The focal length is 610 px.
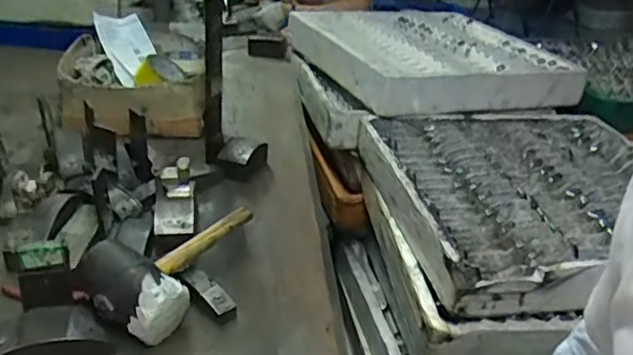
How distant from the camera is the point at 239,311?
70.5cm

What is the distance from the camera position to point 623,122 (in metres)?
1.532

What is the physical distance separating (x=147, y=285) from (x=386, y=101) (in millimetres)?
762

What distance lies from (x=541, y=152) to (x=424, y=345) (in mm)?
575

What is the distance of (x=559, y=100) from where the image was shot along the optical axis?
1.495m

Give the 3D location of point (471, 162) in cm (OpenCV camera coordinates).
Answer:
(29.2, -2.8, 115.5)

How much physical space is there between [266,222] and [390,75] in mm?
532

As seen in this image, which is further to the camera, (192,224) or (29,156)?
(29,156)

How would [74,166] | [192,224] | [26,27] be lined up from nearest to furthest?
[192,224] < [74,166] < [26,27]

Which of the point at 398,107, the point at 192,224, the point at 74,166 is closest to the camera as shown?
the point at 192,224

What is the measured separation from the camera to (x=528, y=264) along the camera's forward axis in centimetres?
89.4

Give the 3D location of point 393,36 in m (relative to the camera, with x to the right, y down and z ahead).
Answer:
(0.205, -0.372, 1.632)

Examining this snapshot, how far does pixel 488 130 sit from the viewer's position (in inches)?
54.15

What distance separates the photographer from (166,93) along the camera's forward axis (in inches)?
43.01

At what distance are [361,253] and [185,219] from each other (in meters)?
0.764

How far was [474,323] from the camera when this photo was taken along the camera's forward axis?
0.850m

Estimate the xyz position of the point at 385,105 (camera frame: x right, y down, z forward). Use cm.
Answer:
(14.3, -15.0, 127.8)

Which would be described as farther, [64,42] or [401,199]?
[64,42]

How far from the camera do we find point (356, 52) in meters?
1.460

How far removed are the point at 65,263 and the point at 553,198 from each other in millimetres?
839

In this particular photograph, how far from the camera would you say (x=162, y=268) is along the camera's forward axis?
70.7cm

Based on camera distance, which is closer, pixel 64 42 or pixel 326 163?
pixel 326 163

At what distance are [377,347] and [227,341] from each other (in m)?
0.691
